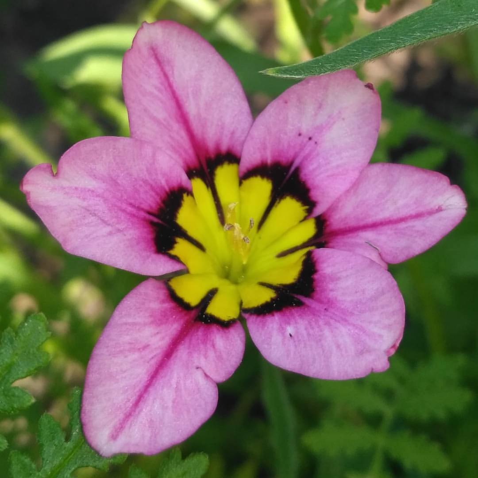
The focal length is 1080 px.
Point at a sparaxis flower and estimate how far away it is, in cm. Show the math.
Pixel: (236, 235)
Opposite edges: (82, 406), (376, 102)
Apparent size = sqrt((376 - 82)^2 + (406 - 102)^2) = 423 px
Actual size: about 5.7 cm
Depth = focal length * actual size / apparent size = 1080 * 5.7 / 423 = 14.6 cm
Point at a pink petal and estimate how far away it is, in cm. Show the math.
Pixel: (154, 374)
Opposite edges: (100, 452), (196, 312)
Apparent size = sqrt((196 - 100)^2 + (452 - 312)^2) = 170 px
Actual size: about 2.1 cm
Depth = focal length * actual size / apparent size = 1080 * 2.1 / 170 = 13.3 cm
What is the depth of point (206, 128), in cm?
15.0
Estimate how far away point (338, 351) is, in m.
0.136
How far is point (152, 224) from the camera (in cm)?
14.9
